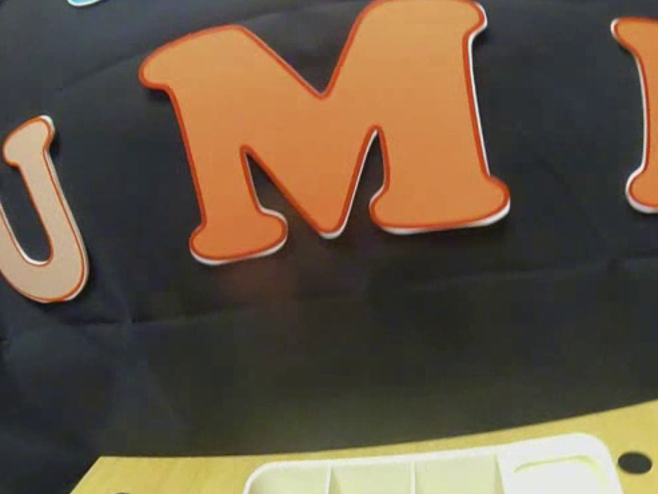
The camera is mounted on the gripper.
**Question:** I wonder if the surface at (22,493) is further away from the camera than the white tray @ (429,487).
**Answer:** Yes

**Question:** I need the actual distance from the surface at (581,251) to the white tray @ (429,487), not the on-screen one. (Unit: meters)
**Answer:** About 0.339 m, straight-line.

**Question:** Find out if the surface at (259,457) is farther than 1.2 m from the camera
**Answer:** No

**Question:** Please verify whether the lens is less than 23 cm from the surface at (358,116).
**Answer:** No

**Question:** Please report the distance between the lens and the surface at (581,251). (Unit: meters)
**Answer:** Roughly 0.434 m.

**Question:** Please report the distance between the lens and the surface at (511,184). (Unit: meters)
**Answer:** I'd estimate 0.420 m.

